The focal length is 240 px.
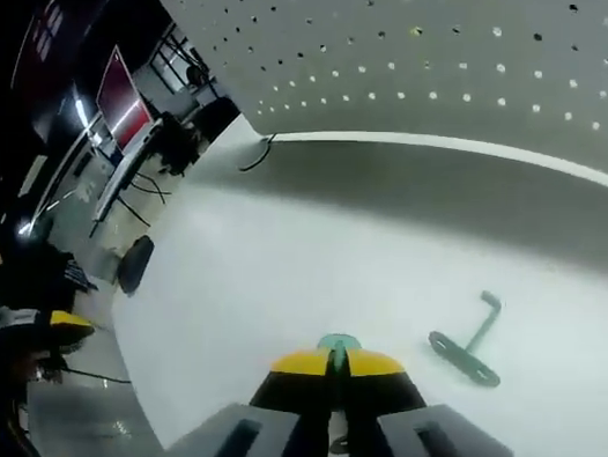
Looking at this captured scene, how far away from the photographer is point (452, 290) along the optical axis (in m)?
0.12

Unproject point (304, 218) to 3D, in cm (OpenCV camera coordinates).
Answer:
(0.0, -0.9, 20.6)

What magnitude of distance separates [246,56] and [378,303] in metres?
0.25

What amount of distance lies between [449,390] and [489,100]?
18.1cm

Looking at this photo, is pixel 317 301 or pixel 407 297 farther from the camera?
pixel 317 301

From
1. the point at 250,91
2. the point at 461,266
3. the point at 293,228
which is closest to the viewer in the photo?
the point at 461,266

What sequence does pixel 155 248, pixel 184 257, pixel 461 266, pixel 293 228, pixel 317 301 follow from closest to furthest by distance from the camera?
pixel 461 266, pixel 317 301, pixel 293 228, pixel 184 257, pixel 155 248

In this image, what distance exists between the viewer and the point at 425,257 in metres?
0.14

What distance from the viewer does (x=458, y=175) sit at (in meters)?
0.15

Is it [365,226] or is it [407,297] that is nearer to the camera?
[407,297]

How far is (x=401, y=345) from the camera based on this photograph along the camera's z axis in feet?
0.38

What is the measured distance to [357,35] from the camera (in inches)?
5.12

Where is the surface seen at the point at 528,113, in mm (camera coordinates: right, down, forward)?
(146, -80, 96)

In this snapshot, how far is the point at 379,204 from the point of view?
0.575 feet

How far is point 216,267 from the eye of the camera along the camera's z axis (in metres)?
0.23

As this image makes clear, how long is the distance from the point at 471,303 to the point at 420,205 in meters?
0.08

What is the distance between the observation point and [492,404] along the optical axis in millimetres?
69

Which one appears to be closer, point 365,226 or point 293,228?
point 365,226

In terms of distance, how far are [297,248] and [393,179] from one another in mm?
93

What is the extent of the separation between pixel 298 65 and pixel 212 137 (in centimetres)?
248.9

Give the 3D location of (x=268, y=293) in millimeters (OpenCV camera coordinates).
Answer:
(-27, 49, 180)

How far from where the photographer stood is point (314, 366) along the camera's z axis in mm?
81

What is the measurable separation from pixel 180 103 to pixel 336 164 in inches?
161.27
